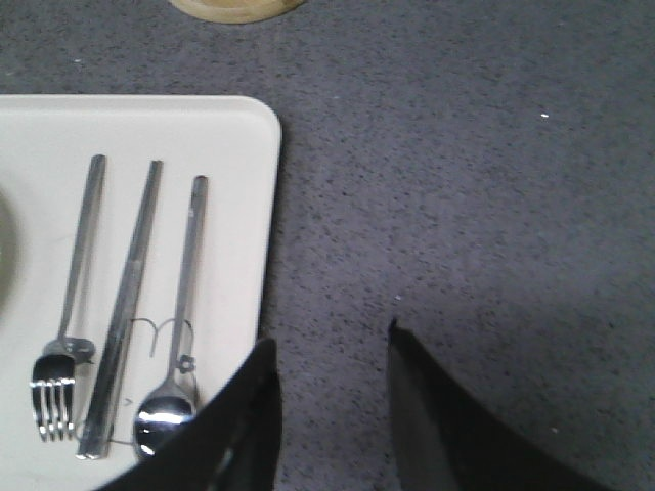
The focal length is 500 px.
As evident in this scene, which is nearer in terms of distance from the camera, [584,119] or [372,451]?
[372,451]

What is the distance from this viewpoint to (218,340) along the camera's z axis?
298mm

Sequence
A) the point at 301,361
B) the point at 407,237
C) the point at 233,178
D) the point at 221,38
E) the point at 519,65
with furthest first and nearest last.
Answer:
the point at 221,38 → the point at 519,65 → the point at 233,178 → the point at 407,237 → the point at 301,361

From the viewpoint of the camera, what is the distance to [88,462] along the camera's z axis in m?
0.28

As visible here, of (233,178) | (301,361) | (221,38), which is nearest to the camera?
(301,361)

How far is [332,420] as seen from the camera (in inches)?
10.89

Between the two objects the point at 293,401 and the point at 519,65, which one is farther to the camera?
the point at 519,65

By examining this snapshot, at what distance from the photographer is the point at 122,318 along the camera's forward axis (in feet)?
1.00

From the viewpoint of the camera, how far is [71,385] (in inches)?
11.09

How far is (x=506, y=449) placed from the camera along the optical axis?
69 mm

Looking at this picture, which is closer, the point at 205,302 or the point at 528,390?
the point at 528,390

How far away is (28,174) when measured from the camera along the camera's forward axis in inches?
13.83

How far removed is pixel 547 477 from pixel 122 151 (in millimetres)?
349

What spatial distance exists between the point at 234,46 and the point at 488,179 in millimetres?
215

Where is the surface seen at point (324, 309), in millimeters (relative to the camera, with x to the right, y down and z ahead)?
(0, 46, 303)

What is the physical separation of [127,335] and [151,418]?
0.06 metres

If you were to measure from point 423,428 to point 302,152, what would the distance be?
285 millimetres

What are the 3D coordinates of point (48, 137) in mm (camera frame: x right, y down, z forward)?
(-196, -69, 362)

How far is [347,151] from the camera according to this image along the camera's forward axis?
34.8 centimetres

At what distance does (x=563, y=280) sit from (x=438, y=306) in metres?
0.08

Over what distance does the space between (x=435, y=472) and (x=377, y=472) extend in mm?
214

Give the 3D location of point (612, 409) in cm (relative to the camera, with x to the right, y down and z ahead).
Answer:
(15.4, 9.4, 27.2)

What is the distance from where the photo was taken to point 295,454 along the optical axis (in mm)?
271
